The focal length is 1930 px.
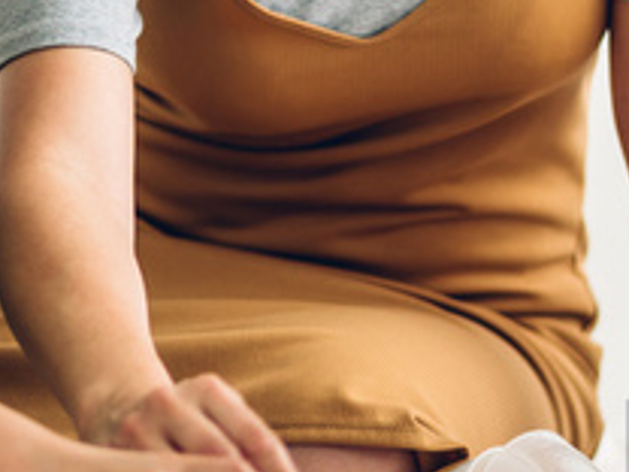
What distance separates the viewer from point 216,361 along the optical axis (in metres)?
1.07

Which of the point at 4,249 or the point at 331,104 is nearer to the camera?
the point at 4,249

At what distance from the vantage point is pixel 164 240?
1.24m

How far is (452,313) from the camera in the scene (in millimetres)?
1191

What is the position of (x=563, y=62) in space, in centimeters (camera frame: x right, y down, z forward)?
(15, -10, 117)

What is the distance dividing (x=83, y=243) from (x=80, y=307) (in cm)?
5

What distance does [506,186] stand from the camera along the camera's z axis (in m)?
1.21

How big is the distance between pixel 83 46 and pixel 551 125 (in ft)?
1.17

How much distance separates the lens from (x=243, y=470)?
2.19ft

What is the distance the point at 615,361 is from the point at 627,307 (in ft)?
0.19

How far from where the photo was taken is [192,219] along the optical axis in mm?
1246

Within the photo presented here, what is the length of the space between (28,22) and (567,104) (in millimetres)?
387

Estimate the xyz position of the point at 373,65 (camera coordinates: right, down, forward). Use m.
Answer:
(0.03, -0.10, 1.12)

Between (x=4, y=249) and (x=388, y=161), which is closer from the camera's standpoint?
(x=4, y=249)

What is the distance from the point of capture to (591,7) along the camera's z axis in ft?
3.79

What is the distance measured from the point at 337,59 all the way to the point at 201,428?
444 millimetres

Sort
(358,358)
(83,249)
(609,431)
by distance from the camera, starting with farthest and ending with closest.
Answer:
(609,431) > (358,358) > (83,249)

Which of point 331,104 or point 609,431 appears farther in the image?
point 609,431

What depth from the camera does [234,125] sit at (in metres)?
1.18

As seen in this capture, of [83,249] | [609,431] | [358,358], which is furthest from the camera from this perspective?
[609,431]

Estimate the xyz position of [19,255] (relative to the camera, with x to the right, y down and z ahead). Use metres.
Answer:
(-0.14, 0.01, 0.91)

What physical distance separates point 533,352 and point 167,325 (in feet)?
0.76

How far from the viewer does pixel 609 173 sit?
1.98 metres
